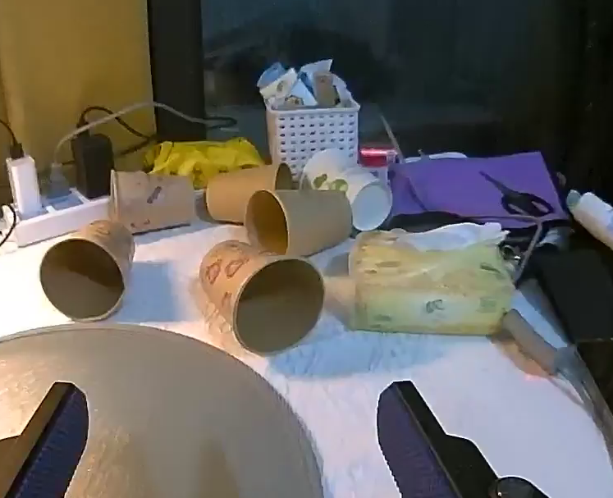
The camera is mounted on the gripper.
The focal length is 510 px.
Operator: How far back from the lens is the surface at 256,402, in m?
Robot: 0.310
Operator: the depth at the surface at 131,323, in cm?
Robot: 37.8
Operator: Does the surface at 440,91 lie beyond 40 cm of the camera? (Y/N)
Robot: Y
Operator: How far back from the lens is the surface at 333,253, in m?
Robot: 0.487
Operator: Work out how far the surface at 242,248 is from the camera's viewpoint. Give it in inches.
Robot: 14.9
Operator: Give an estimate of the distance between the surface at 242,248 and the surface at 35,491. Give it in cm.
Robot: 30.6
